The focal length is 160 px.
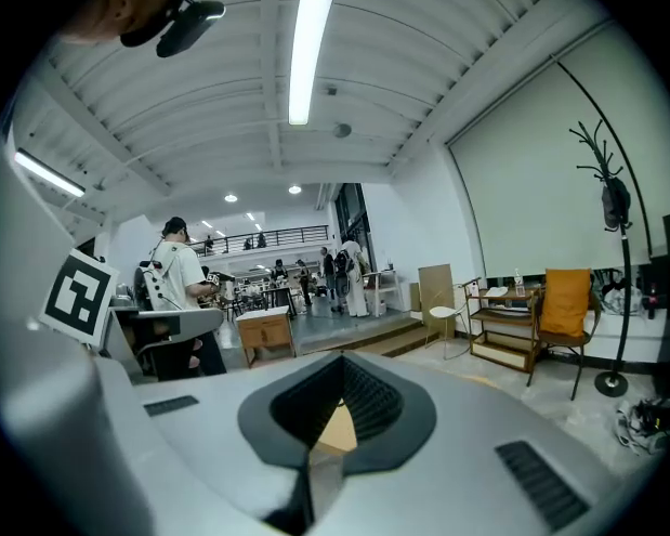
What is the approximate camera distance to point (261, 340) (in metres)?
1.725

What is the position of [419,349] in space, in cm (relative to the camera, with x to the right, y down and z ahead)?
(103.2, 100.7, 174.7)

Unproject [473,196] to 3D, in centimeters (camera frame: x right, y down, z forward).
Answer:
(163.6, -85.5, 147.6)

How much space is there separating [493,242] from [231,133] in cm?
321.9

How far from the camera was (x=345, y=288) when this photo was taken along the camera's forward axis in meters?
2.792

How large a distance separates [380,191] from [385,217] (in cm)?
57.9

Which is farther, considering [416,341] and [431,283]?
[431,283]

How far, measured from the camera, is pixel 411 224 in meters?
2.429

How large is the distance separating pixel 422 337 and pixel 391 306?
3.750 feet

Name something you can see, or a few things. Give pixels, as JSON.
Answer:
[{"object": "orange chair", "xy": [567, 303]}]

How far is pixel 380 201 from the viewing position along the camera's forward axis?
321.9 centimetres

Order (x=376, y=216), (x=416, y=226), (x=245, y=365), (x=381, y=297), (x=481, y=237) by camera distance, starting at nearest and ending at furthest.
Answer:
(x=481, y=237) < (x=245, y=365) < (x=416, y=226) < (x=381, y=297) < (x=376, y=216)

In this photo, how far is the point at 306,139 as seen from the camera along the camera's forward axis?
1836mm

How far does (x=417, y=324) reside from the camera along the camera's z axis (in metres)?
2.228

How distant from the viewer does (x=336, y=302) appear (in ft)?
11.830

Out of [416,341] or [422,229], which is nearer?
[416,341]

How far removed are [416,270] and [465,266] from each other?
91.2 centimetres

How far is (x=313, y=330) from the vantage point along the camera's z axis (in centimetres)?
244.6
